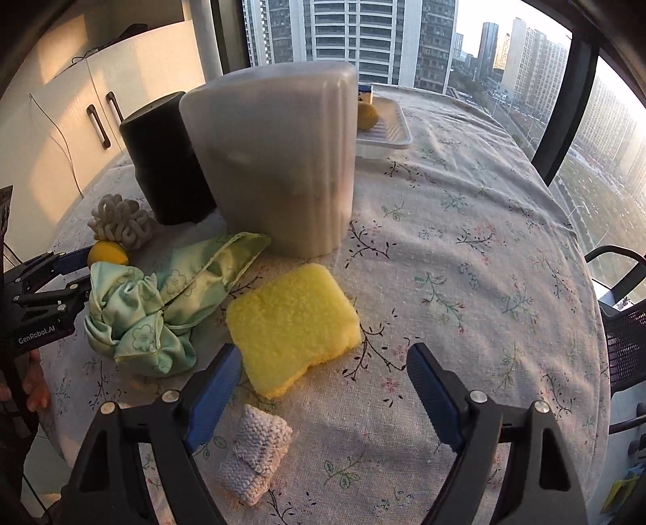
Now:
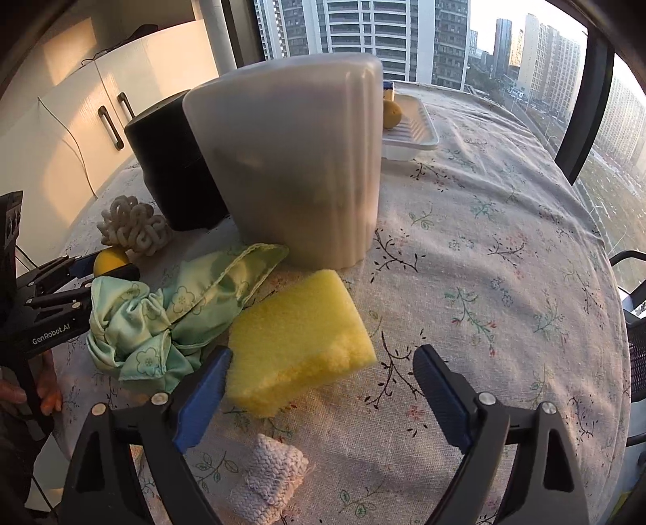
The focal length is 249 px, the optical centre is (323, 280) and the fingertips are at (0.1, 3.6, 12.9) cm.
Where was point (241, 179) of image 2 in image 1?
[231, 175]
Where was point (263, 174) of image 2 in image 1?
[250, 170]
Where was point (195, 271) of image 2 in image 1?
[187, 256]
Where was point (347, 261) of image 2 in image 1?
[323, 249]
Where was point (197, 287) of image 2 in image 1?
[189, 270]
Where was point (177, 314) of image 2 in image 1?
[170, 295]
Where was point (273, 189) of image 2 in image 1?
[259, 183]
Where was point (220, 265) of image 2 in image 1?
[209, 251]
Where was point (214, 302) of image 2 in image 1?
[203, 285]
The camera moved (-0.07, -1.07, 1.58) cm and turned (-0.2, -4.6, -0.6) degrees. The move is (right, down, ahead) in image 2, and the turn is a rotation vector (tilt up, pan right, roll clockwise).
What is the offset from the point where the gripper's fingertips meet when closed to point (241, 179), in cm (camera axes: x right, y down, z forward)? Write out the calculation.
In image 1: (231, 175)
Lens distortion: too large to triangulate
Depth ≈ 12.2 cm
Right of the camera ≈ -4.5 cm
Down from the camera ≈ -5.5 cm
From the fingertips = (right, down, depth) − fingertips = (-4.5, -5.5, 12.2) − (0.1, 3.6, 12.9) = (-4.6, -9.1, -0.7) cm
If I closed now, would that point be between the fingertips? no
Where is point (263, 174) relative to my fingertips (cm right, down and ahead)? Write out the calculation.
In image 1: (250, 170)
Lens distortion: too large to triangulate
Depth ≈ 11.5 cm
Right of the camera ≈ -3.0 cm
Down from the camera ≈ -5.4 cm
From the fingertips = (right, down, depth) − fingertips = (-3.0, -5.4, 11.5) − (0.1, 3.6, 12.9) = (-3.1, -9.0, -1.4) cm
If I closed now, would that point be between the fingertips? no
